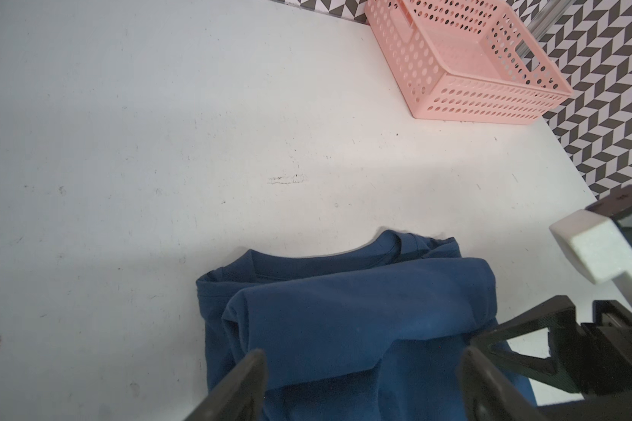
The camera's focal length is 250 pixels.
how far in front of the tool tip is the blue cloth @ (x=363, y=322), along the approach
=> 2.4 inches
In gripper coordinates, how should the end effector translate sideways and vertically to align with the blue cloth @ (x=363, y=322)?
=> 0.5 inches right, 2.3 inches down
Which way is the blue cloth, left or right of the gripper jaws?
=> right
